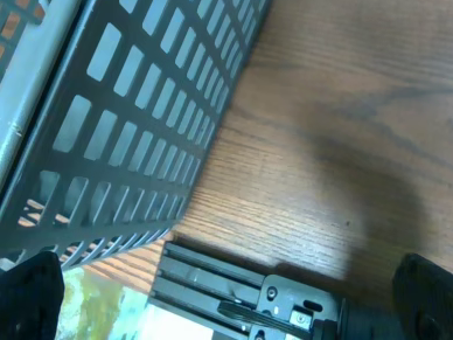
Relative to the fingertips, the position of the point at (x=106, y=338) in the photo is lower.
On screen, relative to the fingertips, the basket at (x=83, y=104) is higher.
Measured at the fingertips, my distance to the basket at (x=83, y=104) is 0.092 meters.
